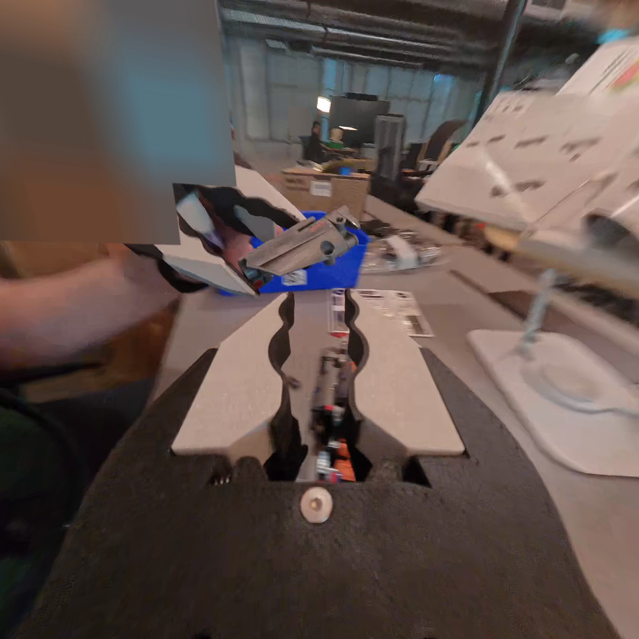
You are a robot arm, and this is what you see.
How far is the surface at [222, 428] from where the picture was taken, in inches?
It's about 2.6 inches away.
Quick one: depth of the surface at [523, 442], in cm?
27.9 centimeters, roughly.
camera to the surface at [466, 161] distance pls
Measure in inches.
The depth is 16.0 inches.
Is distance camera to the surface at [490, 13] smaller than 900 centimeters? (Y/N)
Y
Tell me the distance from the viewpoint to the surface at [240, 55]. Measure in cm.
Close to 486.1 centimeters.
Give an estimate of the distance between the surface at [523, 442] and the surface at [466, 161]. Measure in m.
Straight line: 0.389 meters.
